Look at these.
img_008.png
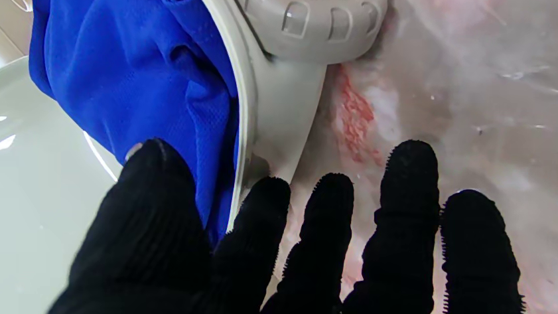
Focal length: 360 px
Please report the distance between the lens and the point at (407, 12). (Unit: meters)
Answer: 0.139m
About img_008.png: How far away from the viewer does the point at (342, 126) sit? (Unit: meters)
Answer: 0.196m
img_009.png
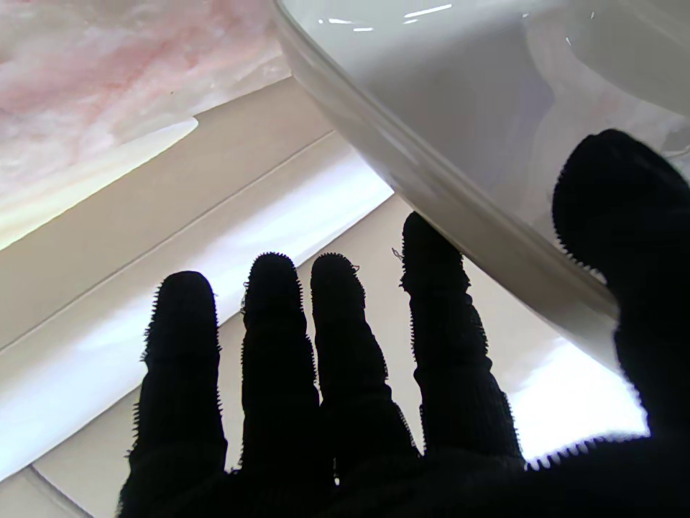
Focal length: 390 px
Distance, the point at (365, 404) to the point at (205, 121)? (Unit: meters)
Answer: 0.327m
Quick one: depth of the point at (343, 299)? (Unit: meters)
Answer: 0.116m
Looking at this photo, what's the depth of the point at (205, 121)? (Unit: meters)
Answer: 0.353m
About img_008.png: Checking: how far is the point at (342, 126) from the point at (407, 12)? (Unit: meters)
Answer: 0.070m
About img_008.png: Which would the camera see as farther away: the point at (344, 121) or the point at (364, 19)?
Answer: the point at (344, 121)
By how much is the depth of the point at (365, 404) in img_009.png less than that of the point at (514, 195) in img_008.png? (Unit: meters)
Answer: 0.046m
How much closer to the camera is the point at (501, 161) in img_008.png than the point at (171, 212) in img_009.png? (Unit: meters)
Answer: 0.181m
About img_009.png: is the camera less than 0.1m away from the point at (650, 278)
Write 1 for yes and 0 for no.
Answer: 1
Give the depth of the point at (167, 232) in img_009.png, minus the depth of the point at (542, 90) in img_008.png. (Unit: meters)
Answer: 0.196m
